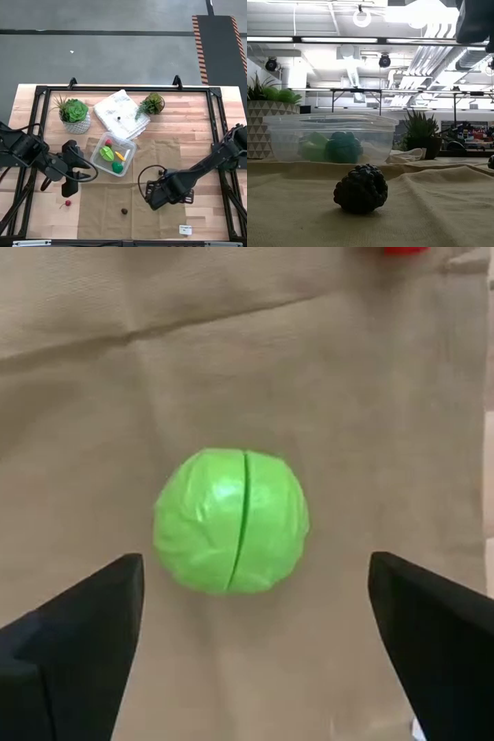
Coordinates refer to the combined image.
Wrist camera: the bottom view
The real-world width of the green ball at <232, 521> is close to 4.9 cm.
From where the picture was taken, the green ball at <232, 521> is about 12.9 cm away.
